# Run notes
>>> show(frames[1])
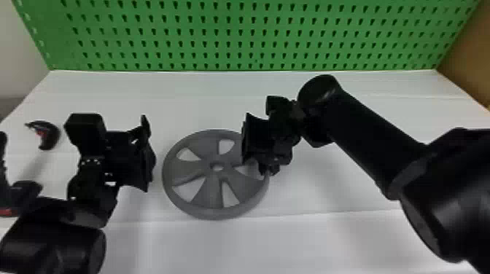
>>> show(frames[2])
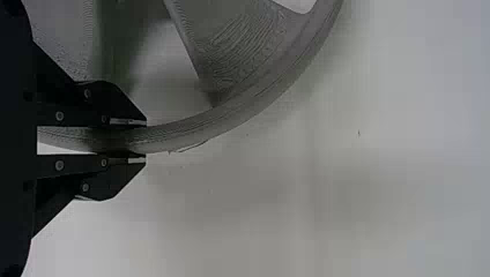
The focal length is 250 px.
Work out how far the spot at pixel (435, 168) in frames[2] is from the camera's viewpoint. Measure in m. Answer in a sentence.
Its depth is about 0.20 m.
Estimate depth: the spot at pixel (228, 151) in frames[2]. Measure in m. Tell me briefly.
0.19 m or so.
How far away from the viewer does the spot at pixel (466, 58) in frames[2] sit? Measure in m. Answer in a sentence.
It's 0.21 m away.
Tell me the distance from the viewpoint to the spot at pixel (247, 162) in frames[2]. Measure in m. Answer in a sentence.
The camera is 0.19 m from the spot at pixel (247, 162) in frames[2].
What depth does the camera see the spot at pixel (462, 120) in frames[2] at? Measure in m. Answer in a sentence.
The camera is 0.21 m from the spot at pixel (462, 120) in frames[2].
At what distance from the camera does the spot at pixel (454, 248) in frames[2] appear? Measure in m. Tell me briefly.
Somewhere near 0.20 m.
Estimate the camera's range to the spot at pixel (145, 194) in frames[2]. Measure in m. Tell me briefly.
Maybe 0.19 m.
